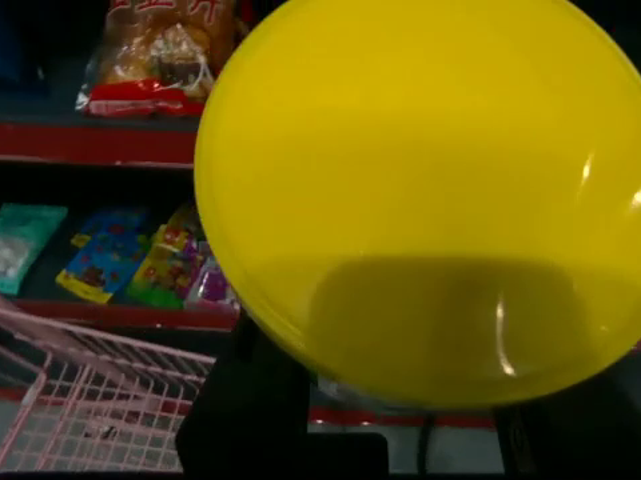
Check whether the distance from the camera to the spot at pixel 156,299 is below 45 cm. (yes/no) no
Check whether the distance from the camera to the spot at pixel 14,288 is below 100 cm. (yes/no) yes
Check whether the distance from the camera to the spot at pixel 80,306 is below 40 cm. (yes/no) no
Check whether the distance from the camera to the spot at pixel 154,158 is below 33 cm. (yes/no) no
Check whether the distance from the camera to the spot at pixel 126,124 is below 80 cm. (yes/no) yes
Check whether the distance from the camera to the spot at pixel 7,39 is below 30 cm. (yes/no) no
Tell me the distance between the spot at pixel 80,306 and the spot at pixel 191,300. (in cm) ~20.4 cm
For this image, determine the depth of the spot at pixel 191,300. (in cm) ~80.8 cm
